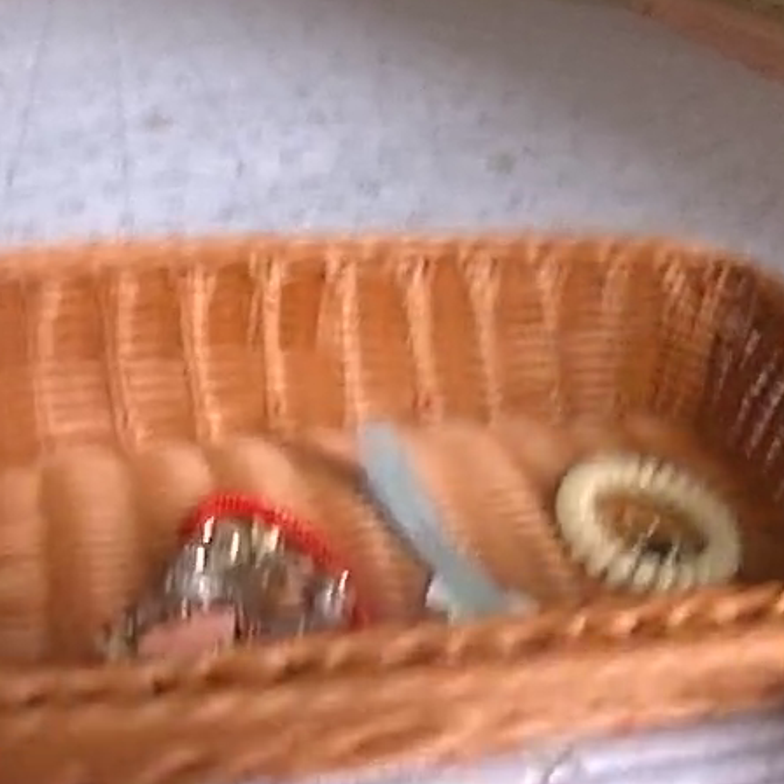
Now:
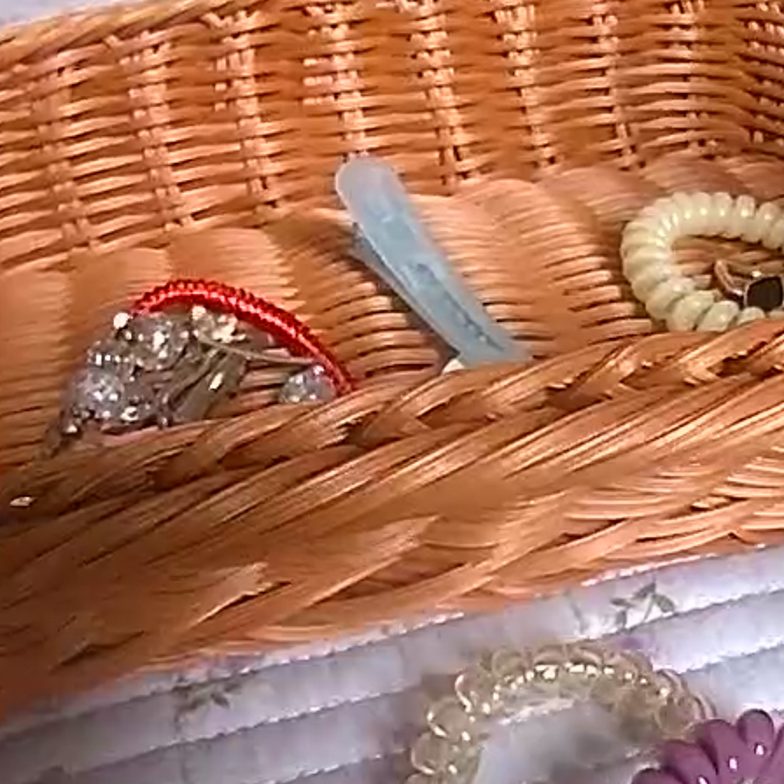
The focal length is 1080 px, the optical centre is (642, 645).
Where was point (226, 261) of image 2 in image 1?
[254, 471]
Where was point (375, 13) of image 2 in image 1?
[377, 278]
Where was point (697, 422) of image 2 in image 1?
[614, 660]
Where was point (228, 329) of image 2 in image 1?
[272, 540]
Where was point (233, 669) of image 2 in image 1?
out of view
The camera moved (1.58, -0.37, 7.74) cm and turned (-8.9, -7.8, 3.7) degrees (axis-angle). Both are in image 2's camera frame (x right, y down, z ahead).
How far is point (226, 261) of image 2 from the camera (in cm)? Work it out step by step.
Match in image 1: (254, 471)
Lens distortion: too large to triangulate
Depth by eye ~ 21.1 cm
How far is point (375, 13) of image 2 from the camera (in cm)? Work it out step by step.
Match in image 1: (377, 278)
Lens distortion: too large to triangulate
Depth by eye ~ 22.2 cm
